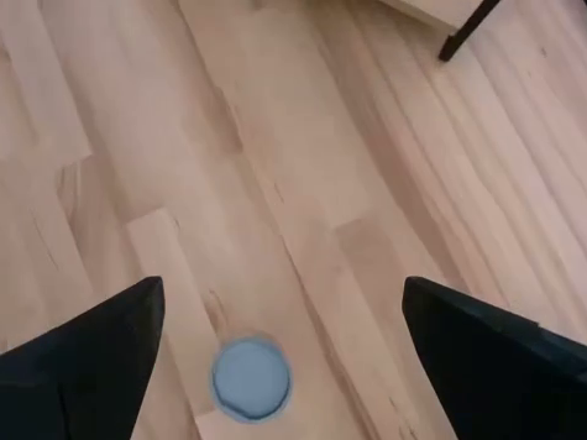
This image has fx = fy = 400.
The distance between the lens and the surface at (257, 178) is 15.4 inches.
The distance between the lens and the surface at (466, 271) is 15.6 inches.
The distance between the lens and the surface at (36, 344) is 2.5 inches.
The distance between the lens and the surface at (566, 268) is 15.9 inches.
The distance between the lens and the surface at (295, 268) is 15.0 inches.
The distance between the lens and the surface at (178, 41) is 16.1 inches.
